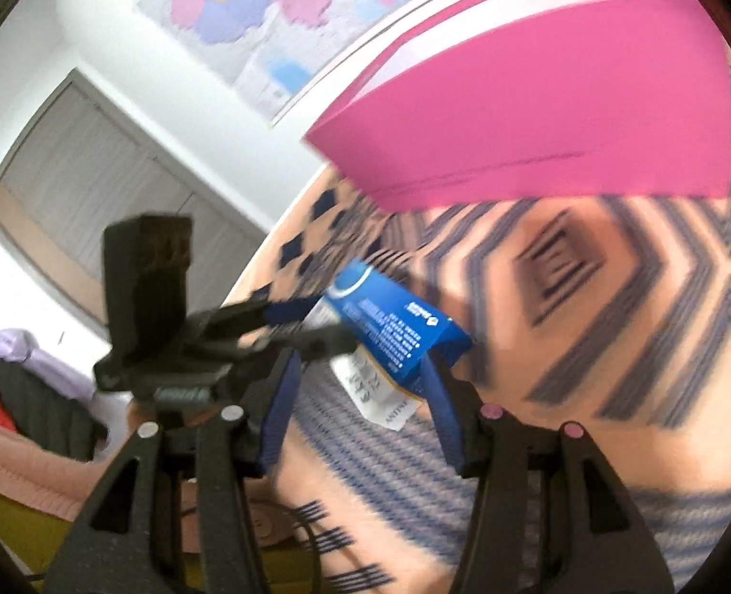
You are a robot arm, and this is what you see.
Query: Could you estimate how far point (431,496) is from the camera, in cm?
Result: 10.6
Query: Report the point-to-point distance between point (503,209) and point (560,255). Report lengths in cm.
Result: 5.8
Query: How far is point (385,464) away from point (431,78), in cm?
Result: 19.3
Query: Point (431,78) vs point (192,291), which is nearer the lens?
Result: point (431,78)
